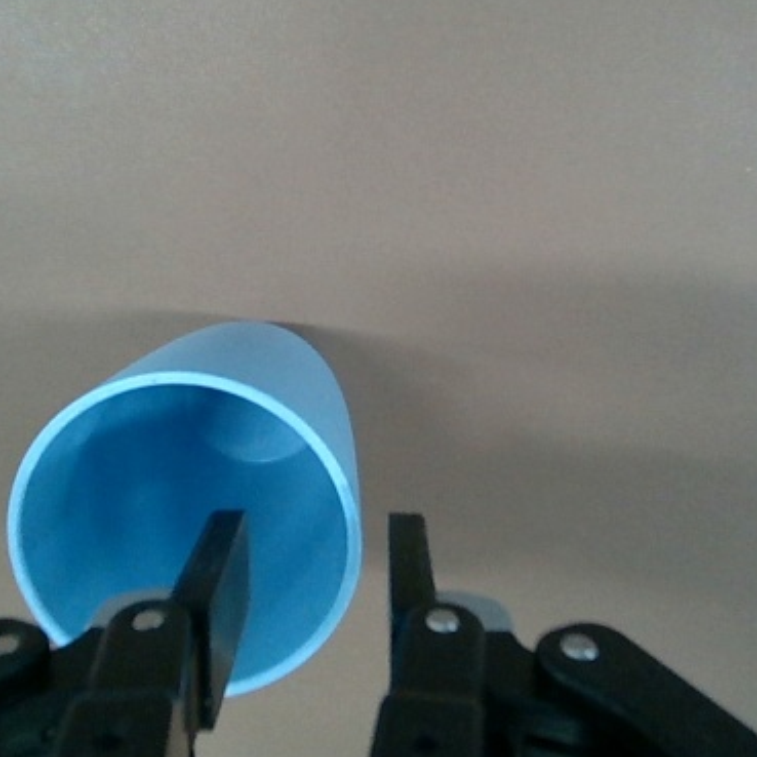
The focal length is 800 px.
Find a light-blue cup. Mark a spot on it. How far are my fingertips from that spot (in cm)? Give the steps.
Where the fingertips would meet: pixel (322, 563), depth ≈ 16.4 cm
Light-blue cup: pixel (230, 419), depth ≈ 28.0 cm
Ahead = object depth - fingertip depth = 28.0 - 16.4 = 11.6 cm
Right of the fingertips ≈ -4.0 cm
Down from the fingertips ≈ -0.8 cm
Total distance = √(ahead² + right² + down²) = √(11.6² + (-4.0)² + (-0.8)²) = 12.3 cm
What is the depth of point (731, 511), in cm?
28.5
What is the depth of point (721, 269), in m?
0.271
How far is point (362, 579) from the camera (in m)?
0.292
